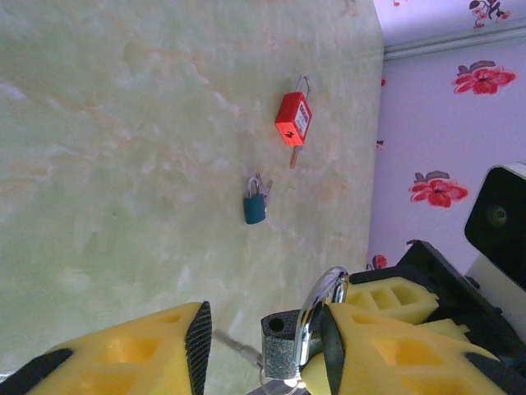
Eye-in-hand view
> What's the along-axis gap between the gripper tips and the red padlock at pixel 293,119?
26.7cm
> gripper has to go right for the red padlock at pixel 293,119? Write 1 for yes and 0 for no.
1
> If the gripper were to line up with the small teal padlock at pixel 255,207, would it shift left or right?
left
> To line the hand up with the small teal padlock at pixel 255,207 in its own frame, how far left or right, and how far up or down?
left: 1.2cm, then down: 8.2cm
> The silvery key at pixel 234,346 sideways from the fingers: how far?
left: 2.9cm
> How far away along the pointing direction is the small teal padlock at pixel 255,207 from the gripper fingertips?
18.8cm
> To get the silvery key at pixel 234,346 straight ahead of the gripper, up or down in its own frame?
down
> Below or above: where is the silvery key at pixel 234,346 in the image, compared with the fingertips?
below
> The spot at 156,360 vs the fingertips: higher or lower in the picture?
lower
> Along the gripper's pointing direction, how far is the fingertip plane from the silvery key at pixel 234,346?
11.6cm
